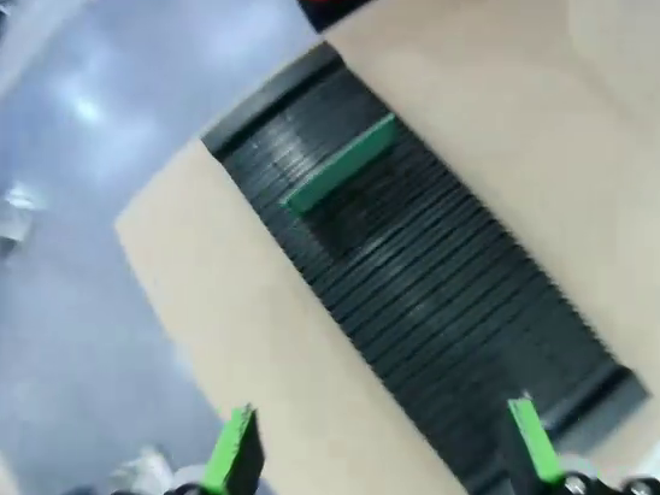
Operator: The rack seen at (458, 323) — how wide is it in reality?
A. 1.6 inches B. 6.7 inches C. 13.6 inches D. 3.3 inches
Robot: B.
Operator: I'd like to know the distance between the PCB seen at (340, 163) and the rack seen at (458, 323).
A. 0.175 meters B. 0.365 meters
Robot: A.
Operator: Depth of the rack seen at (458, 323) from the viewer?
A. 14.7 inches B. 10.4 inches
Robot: A.
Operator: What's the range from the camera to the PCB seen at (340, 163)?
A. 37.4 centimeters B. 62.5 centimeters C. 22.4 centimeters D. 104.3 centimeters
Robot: A.
